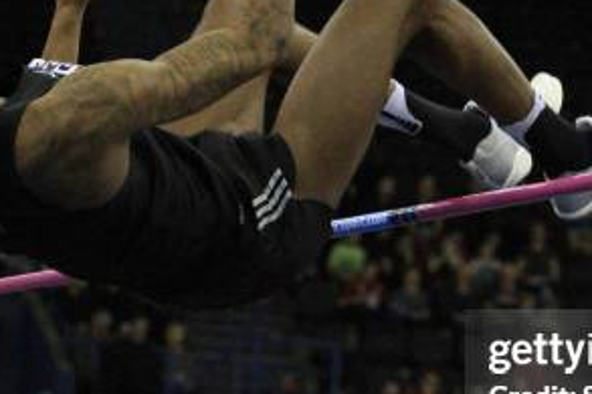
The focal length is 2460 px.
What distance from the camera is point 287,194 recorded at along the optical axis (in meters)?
4.99

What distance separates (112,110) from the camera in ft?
14.8

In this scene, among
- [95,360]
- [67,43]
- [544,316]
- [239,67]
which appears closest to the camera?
[239,67]

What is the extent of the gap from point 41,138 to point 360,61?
2.58 feet

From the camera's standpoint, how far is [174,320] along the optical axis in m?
16.6

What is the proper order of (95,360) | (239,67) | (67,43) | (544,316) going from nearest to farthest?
1. (239,67)
2. (67,43)
3. (544,316)
4. (95,360)

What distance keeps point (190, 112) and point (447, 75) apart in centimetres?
86

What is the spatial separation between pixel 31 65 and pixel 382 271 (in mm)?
12180

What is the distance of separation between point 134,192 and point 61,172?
0.70 ft

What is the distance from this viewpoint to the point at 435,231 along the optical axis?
58.9ft

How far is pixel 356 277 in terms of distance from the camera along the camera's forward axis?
16.9 m

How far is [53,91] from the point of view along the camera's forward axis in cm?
458

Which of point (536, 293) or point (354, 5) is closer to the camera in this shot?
point (354, 5)

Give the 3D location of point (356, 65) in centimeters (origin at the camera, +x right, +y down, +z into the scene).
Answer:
(12, -27, 502)

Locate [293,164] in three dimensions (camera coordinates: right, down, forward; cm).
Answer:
(0, -7, 504)

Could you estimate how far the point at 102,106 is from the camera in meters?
4.51

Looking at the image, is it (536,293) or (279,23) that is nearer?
(279,23)

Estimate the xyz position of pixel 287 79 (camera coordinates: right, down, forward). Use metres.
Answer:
(-0.02, -0.27, 5.69)

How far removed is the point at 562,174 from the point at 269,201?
0.90 metres

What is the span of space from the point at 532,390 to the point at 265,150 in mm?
1495

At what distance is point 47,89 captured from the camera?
15.9ft

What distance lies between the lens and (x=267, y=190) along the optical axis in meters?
4.94

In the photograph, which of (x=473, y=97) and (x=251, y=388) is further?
(x=251, y=388)
